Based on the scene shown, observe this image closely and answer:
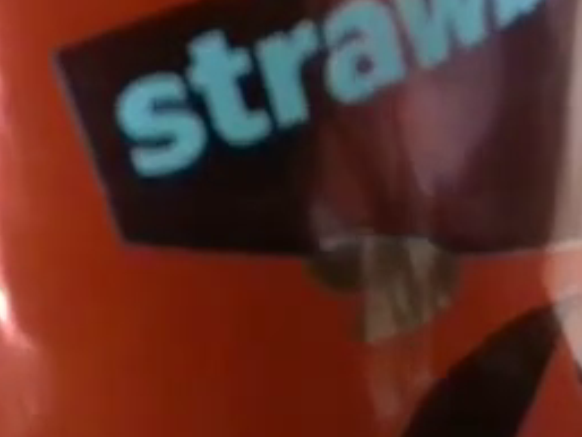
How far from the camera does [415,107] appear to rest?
0.05 meters

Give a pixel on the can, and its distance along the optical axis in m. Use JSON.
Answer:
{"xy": [78, 170], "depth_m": 0.046}

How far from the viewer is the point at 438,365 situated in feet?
0.19

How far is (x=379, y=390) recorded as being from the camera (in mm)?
56

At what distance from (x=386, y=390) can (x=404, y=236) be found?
1.1cm

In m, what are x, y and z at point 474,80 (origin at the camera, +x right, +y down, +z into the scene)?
(0.013, -0.010, 0.055)

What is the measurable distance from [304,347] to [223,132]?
0.02m

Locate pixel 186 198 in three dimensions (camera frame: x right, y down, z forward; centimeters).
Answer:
(-0.7, -0.1, 4.8)

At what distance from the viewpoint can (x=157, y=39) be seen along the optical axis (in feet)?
0.15

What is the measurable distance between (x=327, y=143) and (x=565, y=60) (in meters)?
0.02

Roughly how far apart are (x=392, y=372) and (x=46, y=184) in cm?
2.8

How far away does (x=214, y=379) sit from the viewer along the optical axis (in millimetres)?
51

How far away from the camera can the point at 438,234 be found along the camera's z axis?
0.06 metres

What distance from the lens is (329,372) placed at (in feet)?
0.18

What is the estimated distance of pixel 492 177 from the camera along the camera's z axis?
0.189 ft
